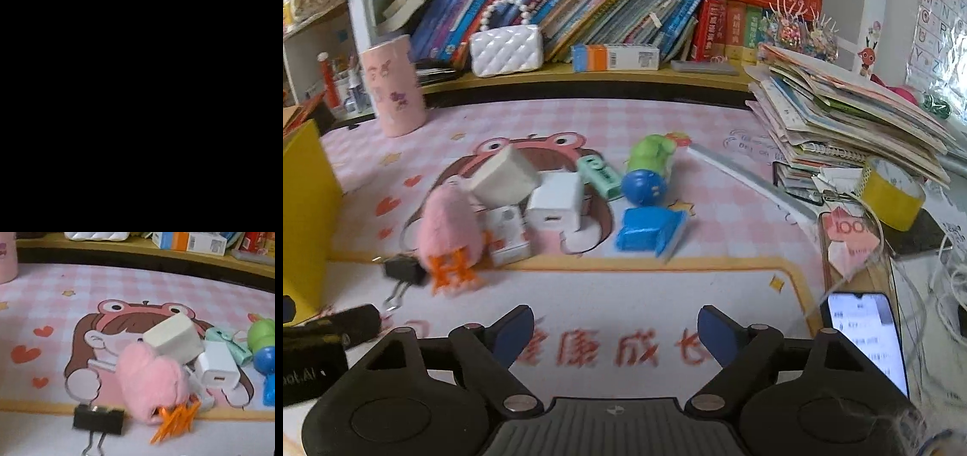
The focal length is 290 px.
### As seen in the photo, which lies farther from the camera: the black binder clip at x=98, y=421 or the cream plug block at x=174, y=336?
cream plug block

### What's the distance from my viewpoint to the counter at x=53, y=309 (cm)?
40.1

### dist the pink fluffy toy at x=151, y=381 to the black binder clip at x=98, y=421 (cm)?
5.5

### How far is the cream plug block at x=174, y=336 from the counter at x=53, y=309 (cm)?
19.4

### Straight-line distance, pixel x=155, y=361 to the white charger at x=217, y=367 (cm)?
9.4

